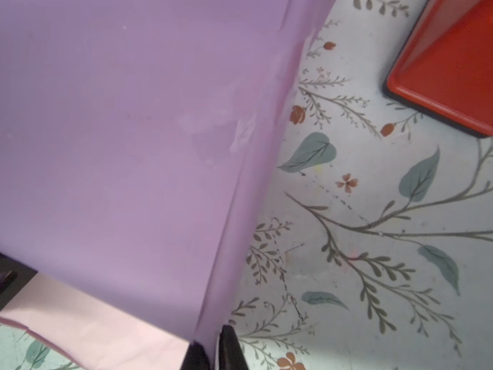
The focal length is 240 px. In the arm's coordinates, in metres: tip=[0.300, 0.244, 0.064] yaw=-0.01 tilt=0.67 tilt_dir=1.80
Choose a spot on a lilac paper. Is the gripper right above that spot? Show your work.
Lilac paper: at (109, 105)
Going straight down, the gripper lands at: (227, 309)
Gap right in the image ≈ -0.033 m
Gap up in the image ≈ 0.081 m
Image right, in the arm's axes = (cos(yaw), sin(yaw)) = (cos(-0.01), sin(-0.01)) = (1.000, -0.010)
Image up, in the arm's axes = (-sin(yaw), cos(yaw)) = (0.010, 1.000)
Move = gap right · image right + gap up · image up = -0.033 · (1.000, -0.010) + 0.081 · (0.010, 1.000) = (-0.032, 0.081) m
Goal = tip + move = (0.300, 0.244) + (-0.032, 0.081) = (0.268, 0.325) m
Distance to move = √((-0.032)² + 0.081²) = 0.087 m
Lined up (within 0.02 m)? 0.087 ≥ 0.02, so no
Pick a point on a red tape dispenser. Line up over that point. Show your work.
Red tape dispenser: at (474, 71)
Going straight down, the gripper lands at: (227, 309)
Gap right in the image ≈ 0.117 m
Gap up in the image ≈ 0.105 m
Image right, in the arm's axes = (cos(yaw), sin(yaw)) = (cos(-0.01), sin(-0.01)) = (1.000, -0.010)
Image up, in the arm's axes = (-sin(yaw), cos(yaw)) = (0.010, 1.000)
Move = gap right · image right + gap up · image up = 0.117 · (1.000, -0.010) + 0.105 · (0.010, 1.000) = (0.118, 0.104) m
Goal = tip + move = (0.300, 0.244) + (0.118, 0.104) = (0.418, 0.348) m
Distance to move = √(0.118² + 0.104²) = 0.157 m
Already lined up (within 0.02 m)? 0.157 ≥ 0.02, so no
